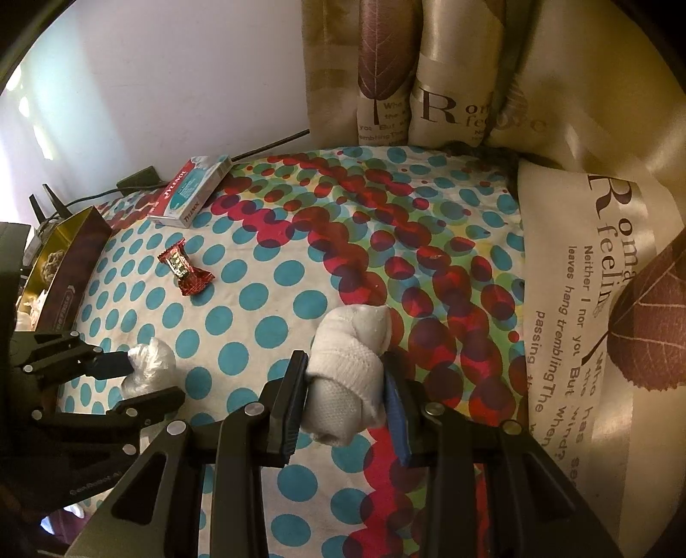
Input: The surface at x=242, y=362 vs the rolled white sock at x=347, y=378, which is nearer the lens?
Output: The rolled white sock at x=347, y=378.
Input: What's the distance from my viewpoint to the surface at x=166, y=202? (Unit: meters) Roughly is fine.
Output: ~0.24 meters.
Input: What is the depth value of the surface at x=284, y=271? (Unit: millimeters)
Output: ~201 millimeters.
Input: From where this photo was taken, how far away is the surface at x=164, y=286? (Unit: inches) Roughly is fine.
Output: ~8 inches.
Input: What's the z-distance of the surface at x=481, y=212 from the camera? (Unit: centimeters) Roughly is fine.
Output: ~22 centimeters.
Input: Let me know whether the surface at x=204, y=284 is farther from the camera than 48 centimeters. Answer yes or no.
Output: No.
